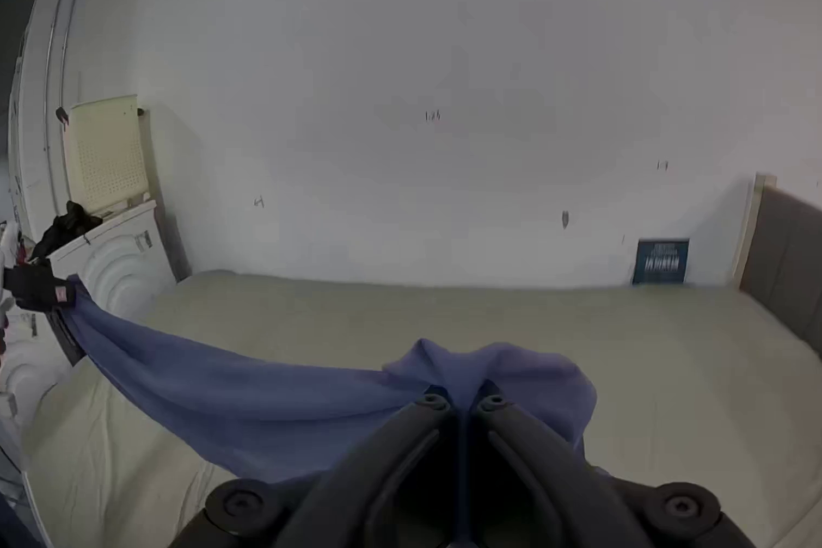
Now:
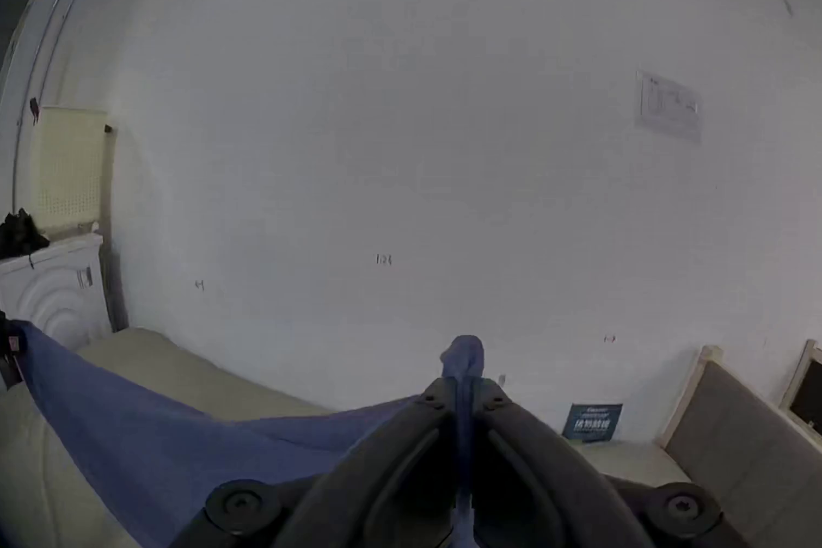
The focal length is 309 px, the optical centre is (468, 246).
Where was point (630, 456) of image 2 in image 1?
[703, 301]
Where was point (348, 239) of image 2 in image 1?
[397, 105]
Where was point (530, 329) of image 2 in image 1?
[583, 159]
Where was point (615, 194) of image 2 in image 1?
[636, 26]
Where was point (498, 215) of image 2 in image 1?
[532, 55]
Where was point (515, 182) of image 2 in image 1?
[540, 24]
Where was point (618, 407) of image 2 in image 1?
[684, 244]
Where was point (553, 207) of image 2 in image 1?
[580, 41]
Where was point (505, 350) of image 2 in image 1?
[564, 184]
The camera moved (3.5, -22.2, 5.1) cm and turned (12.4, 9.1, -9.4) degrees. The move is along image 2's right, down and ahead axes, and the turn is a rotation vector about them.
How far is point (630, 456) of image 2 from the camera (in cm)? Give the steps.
Match in image 1: (703, 301)
Lens distortion: too large to triangulate
Depth by eye ≈ 69.3 cm
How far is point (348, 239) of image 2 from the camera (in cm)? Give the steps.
Match in image 1: (397, 105)
Lens distortion: too large to triangulate
Depth by eye ≈ 71.9 cm
